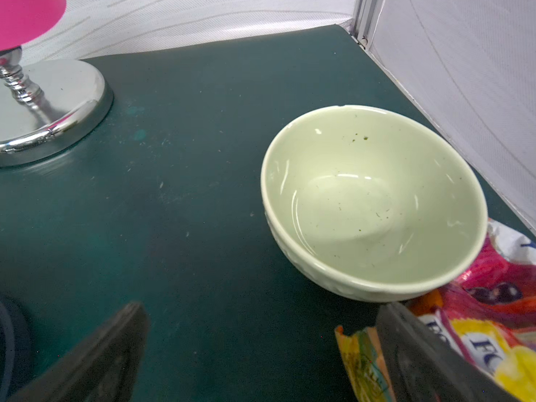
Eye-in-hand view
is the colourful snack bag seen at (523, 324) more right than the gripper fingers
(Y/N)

Y

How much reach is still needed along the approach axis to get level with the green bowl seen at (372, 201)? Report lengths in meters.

Approximately 0.094 m.

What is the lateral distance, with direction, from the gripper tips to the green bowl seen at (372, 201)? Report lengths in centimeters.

8.4 cm to the right or so.

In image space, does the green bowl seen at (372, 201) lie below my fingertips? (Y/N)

N.

